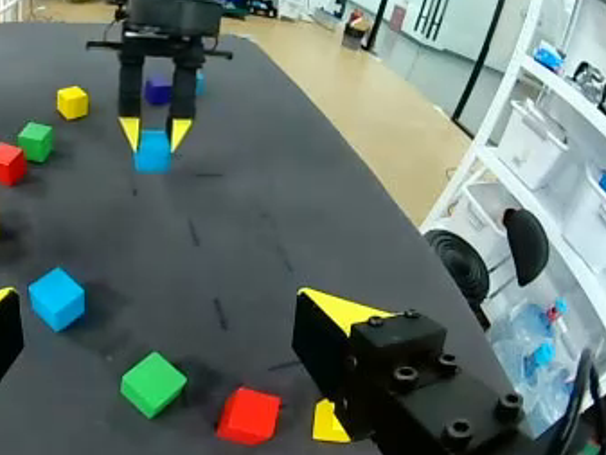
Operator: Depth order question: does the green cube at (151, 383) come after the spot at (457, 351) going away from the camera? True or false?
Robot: False.
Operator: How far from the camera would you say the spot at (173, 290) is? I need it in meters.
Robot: 0.300 m.
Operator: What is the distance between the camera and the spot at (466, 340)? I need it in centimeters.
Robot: 39.4 cm.
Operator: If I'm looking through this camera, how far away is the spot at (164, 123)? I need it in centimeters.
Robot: 46.3 cm.
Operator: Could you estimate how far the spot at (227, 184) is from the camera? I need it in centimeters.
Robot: 42.3 cm.
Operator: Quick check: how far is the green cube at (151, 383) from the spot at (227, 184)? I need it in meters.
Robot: 0.259 m.
